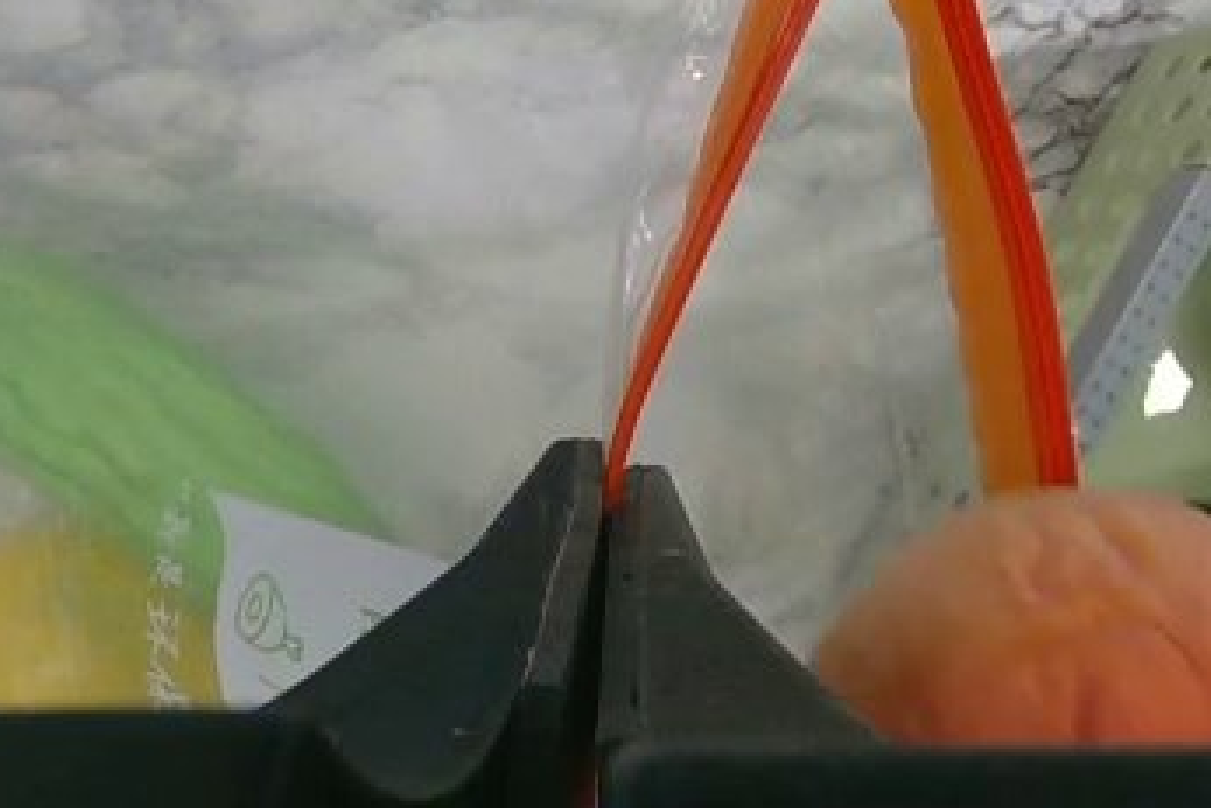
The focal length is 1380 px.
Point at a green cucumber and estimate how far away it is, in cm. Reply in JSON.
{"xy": [47, 369], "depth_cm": 27.3}
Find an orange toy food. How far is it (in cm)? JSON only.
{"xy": [1065, 613], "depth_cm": 12.2}
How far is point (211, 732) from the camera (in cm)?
3.5
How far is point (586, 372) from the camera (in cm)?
35.9
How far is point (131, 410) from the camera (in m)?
0.276
